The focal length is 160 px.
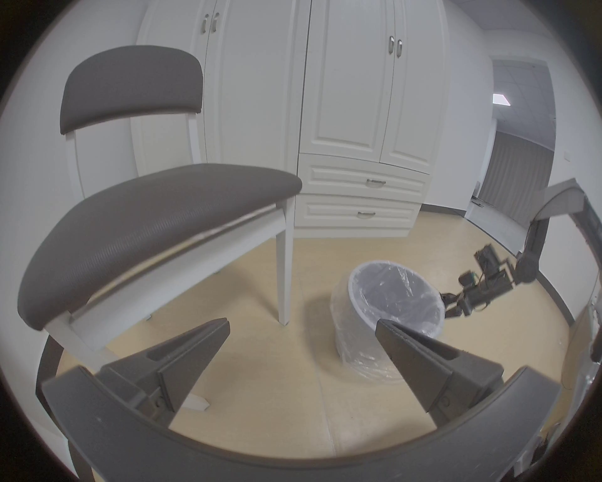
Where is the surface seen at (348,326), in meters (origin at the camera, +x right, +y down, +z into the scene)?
(0.097, 0.171, 0.302)

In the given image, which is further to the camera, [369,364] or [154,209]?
[369,364]

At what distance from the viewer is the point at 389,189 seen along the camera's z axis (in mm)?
778

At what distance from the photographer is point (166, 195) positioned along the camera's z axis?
0.15 m

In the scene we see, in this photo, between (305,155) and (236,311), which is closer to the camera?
(236,311)

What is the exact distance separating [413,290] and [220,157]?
83.7 cm

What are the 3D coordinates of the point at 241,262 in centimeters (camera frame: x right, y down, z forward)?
(-27.0, 9.2, 71.3)

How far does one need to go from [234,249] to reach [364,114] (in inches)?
30.46

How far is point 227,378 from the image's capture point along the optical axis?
324 mm

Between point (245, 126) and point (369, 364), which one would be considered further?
point (245, 126)

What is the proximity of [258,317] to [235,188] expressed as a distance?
0.45 m

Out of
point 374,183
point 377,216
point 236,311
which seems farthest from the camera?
point 377,216

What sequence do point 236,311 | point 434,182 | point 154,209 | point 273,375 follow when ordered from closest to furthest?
point 154,209 → point 273,375 → point 236,311 → point 434,182

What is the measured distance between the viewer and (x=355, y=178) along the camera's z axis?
2.394 feet

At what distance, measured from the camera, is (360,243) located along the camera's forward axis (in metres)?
0.92

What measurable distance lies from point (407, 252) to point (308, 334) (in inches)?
30.08

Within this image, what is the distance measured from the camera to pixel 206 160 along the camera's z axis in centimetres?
60.4

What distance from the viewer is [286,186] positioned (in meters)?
0.21

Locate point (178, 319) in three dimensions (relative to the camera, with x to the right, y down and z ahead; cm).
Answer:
(-41.3, 26.1, 43.7)

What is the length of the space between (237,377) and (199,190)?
44.8cm

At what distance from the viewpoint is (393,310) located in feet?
1.22

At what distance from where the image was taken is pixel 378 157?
68.5 cm

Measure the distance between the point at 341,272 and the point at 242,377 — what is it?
545 millimetres
